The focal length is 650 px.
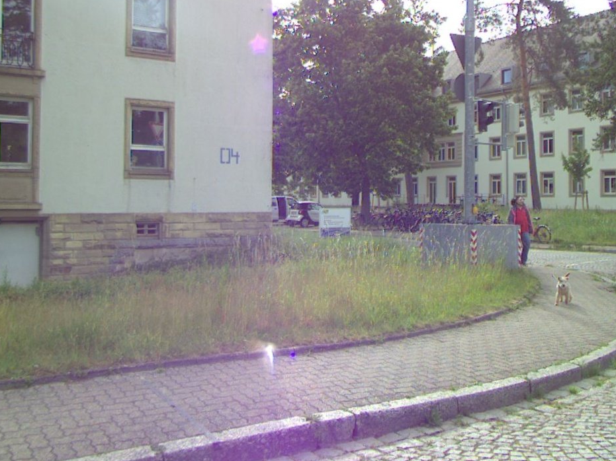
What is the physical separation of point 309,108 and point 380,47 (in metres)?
7.56

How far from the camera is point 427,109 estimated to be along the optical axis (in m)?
32.7

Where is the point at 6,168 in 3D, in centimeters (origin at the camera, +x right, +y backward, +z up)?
(-801, -1685, 157)

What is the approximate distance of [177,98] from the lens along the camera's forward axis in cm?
1942

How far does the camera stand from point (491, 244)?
12.6 metres

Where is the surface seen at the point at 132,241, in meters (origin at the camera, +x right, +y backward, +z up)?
(-5.14, -18.84, -0.29)

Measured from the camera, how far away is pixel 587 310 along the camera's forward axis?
361 inches

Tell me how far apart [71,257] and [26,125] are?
3723 millimetres

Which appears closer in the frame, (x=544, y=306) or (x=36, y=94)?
(x=544, y=306)

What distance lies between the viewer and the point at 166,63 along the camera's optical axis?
1915 cm

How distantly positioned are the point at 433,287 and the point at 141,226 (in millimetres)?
12135

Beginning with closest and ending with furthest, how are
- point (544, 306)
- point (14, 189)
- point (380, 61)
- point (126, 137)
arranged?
1. point (544, 306)
2. point (14, 189)
3. point (126, 137)
4. point (380, 61)

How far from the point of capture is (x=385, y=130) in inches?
1481

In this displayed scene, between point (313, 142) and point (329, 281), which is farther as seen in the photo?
point (313, 142)

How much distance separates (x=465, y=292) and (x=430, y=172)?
210ft

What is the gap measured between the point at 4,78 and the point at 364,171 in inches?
863

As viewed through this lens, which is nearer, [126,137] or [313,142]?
[126,137]

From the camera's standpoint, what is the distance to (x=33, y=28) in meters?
17.0

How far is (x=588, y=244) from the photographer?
22175mm

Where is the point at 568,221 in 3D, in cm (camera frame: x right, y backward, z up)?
(1068, -2741, 39)

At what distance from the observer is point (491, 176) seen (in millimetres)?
65998

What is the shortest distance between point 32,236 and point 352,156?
858 inches

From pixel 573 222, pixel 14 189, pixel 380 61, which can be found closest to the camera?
pixel 14 189
